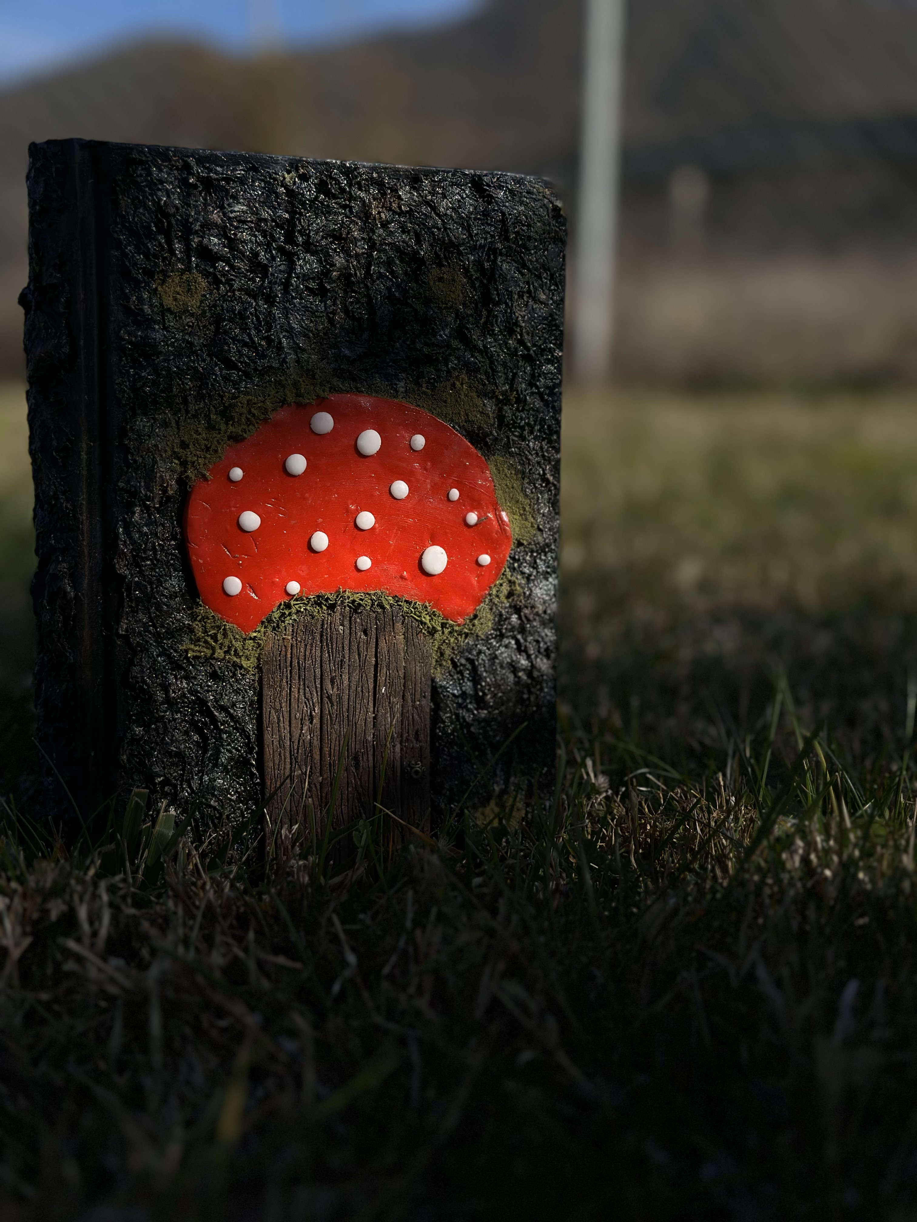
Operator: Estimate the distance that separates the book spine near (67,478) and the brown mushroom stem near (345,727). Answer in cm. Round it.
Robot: The distance is about 11 cm.
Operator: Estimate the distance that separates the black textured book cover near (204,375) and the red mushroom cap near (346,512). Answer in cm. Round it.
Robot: The distance is about 6 cm.
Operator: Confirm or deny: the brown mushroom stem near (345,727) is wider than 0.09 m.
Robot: No.
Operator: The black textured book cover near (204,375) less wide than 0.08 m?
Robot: No.
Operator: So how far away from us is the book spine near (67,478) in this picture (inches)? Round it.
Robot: About 19 in.
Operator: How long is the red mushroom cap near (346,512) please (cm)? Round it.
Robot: Looks like 10 cm.
